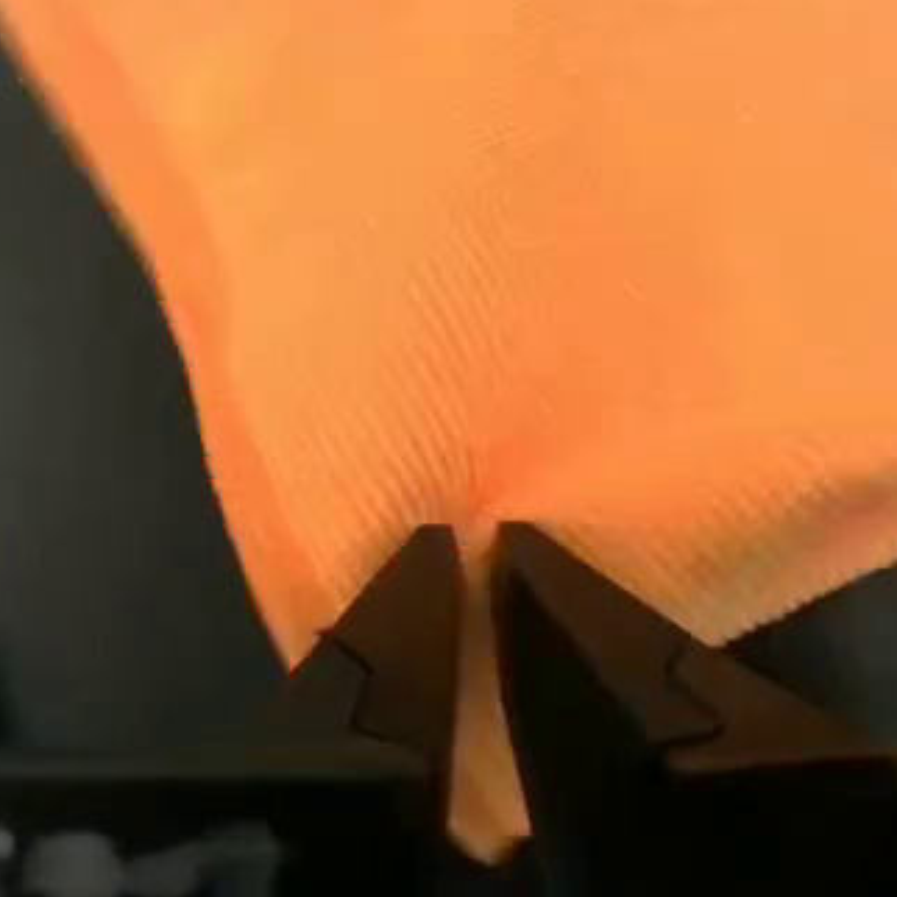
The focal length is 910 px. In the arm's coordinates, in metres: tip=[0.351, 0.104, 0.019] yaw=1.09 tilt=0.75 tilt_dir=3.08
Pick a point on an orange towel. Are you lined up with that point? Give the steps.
Orange towel: at (686, 232)
Spot straight below the gripper: (516, 581)
Error right in the image ≈ 0.028 m
Error up in the image ≈ 0.045 m
Image right, in the arm's axes = (cos(yaw), sin(yaw)) = (cos(1.09), sin(1.09)) = (0.462, 0.887)
Image up, in the arm's axes = (-sin(yaw), cos(yaw)) = (-0.887, 0.462)
Move = error right · image right + error up · image up = 0.028 · (0.462, 0.887) + 0.045 · (-0.887, 0.462) = (-0.027, 0.046) m
Target = tip + move = (0.351, 0.104) + (-0.027, 0.046) = (0.324, 0.150) m
Length of the move = √((-0.027)² + 0.046²) = 0.053 m
Lined up (within 0.02 m)? 0.053 ≥ 0.02, so no
